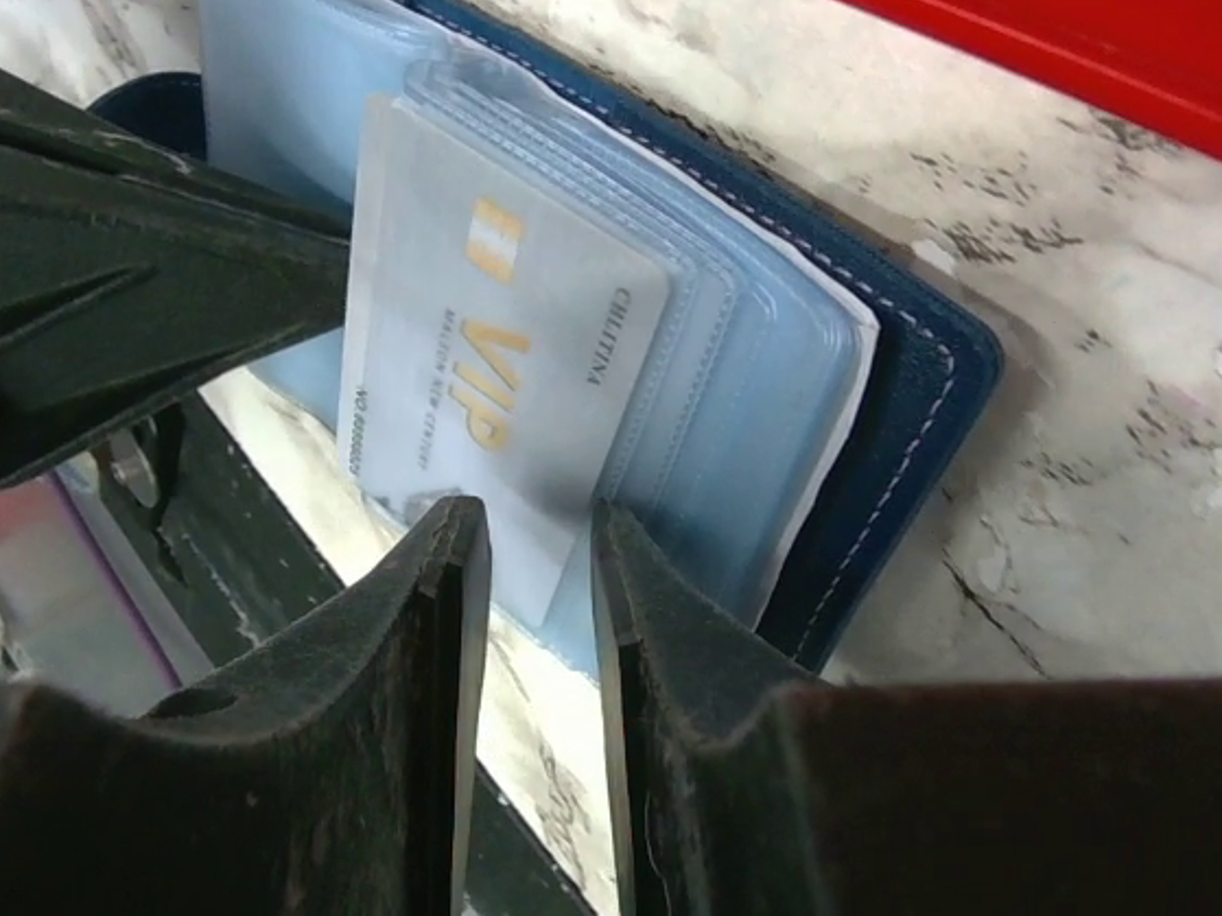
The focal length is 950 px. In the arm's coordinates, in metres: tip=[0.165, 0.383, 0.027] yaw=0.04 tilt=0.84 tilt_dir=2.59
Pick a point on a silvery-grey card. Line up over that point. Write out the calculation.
Silvery-grey card: at (495, 370)
Where the gripper would land: (561, 503)
Offset right in the picture ≈ -0.010 m
Offset up in the picture ≈ 0.021 m
Picture right, in the arm's axes = (cos(yaw), sin(yaw)) = (cos(0.04), sin(0.04)) = (0.999, 0.040)
Picture up, in the arm's axes = (-sin(yaw), cos(yaw)) = (-0.040, 0.999)
Move = offset right * picture right + offset up * picture up = -0.010 * (0.999, 0.040) + 0.021 * (-0.040, 0.999) = (-0.011, 0.021) m
Goal = tip + move = (0.165, 0.383) + (-0.011, 0.021) = (0.154, 0.404) m
Distance to move = sqrt((-0.011)^2 + 0.021^2) = 0.024 m
Lined up to begin with (within 0.02 m)? 0.024 >= 0.02, so no
